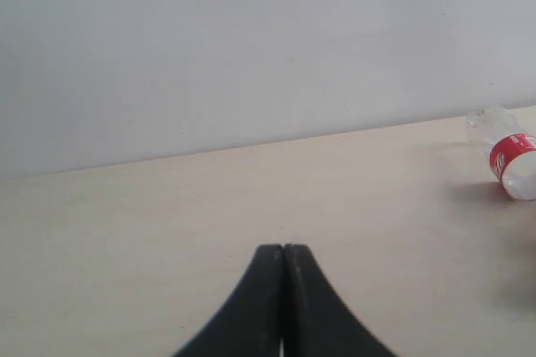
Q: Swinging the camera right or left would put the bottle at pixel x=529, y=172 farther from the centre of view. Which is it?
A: left
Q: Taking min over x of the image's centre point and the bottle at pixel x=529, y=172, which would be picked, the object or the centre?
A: the centre
